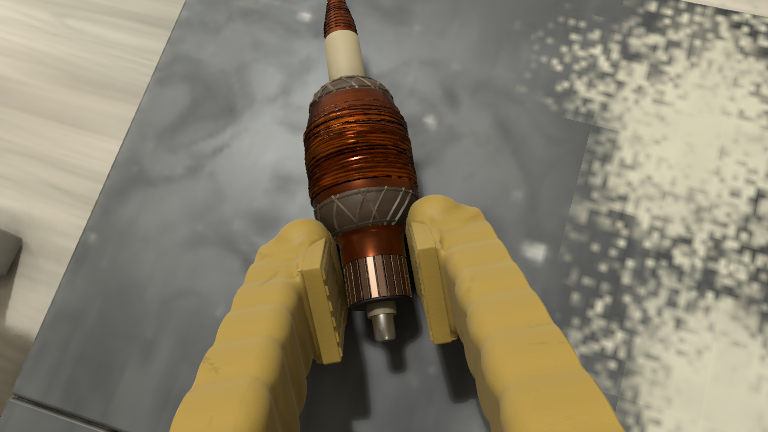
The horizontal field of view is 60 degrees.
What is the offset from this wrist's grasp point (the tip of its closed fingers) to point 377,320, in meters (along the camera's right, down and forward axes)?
(0.000, 0.017, -0.011)

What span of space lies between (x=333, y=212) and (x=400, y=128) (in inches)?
1.56

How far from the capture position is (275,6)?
0.944ft

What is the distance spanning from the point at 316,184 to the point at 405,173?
3.1 centimetres

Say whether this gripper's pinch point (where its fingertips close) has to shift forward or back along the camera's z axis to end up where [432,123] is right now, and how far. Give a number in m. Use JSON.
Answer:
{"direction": "forward", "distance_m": 0.033}

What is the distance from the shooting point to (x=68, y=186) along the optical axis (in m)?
0.59

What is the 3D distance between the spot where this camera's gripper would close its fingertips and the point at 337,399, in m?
0.05

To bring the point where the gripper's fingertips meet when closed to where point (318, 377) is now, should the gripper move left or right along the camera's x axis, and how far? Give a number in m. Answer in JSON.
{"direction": "left", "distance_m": 0.021}

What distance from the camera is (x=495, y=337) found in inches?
5.42

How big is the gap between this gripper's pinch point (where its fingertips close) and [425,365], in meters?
0.04

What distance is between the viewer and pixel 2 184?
0.59 meters

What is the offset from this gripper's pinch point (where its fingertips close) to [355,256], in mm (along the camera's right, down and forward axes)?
(-7, -4, -11)

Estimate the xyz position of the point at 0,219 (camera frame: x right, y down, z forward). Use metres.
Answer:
(-0.338, 0.003, 0.585)

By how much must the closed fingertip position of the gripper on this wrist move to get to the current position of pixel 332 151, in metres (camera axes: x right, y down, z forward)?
(-0.015, -0.040, -0.007)

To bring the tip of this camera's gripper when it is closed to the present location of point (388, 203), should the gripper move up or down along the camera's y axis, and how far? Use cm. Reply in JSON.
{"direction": "up", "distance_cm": 2.2}

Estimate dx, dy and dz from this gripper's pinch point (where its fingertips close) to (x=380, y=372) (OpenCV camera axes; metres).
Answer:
(0.001, 0.038, 0.006)

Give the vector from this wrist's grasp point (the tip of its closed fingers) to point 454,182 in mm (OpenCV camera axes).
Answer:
(30, -31, 25)

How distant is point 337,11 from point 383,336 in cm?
12.6

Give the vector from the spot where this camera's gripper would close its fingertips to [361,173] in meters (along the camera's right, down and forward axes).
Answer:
(-0.005, -0.032, -0.012)

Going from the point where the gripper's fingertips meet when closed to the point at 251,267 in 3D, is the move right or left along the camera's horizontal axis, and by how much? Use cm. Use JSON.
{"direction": "left", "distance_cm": 4.0}
